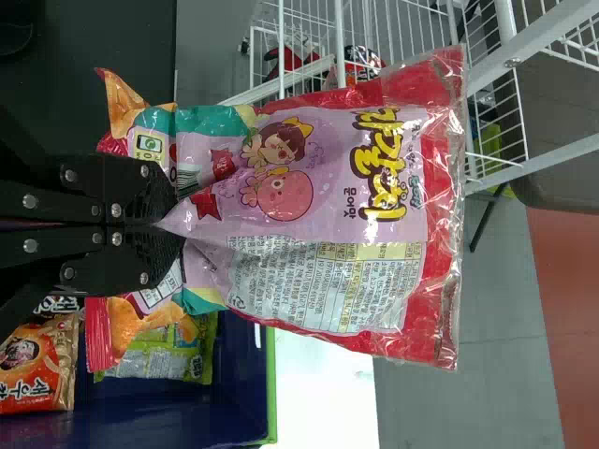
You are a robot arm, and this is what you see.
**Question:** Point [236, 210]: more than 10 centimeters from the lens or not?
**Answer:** yes

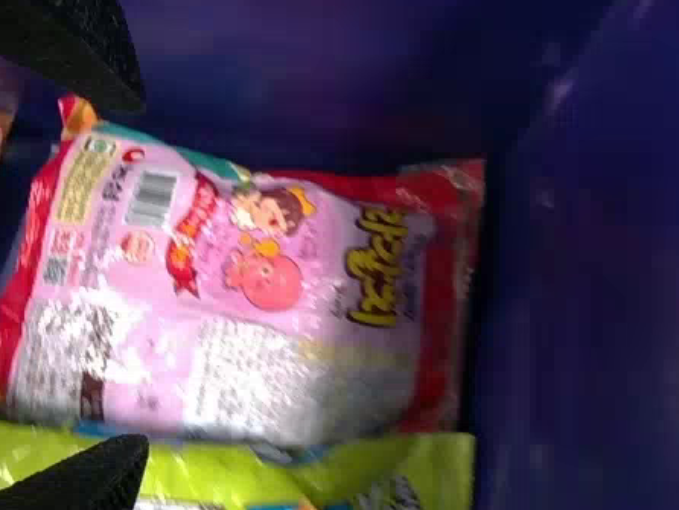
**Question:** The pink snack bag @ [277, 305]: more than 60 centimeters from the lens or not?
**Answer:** no

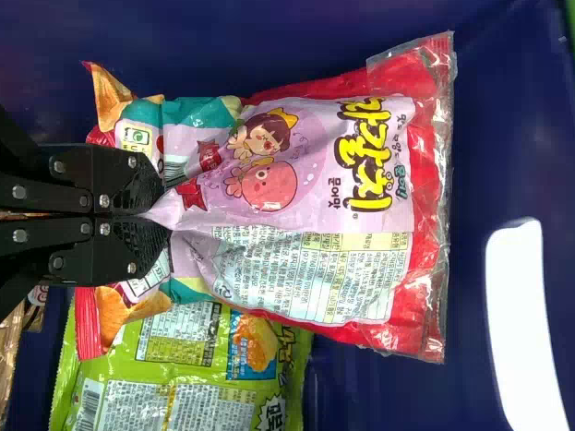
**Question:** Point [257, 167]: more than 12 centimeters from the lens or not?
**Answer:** yes

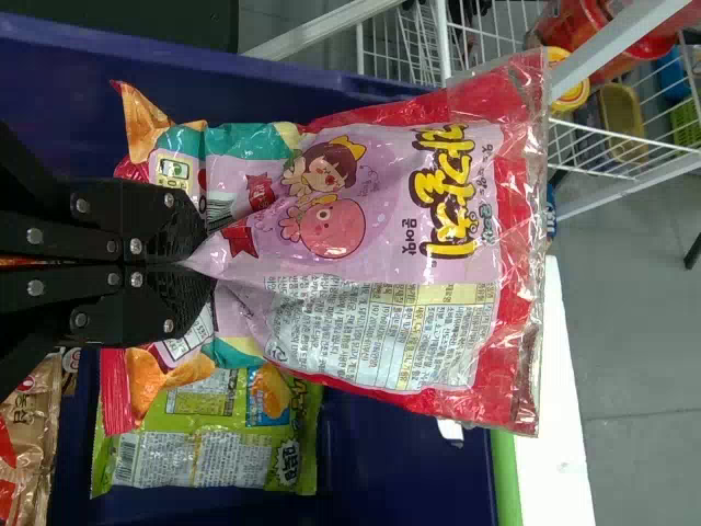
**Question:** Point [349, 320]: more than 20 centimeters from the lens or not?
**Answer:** no

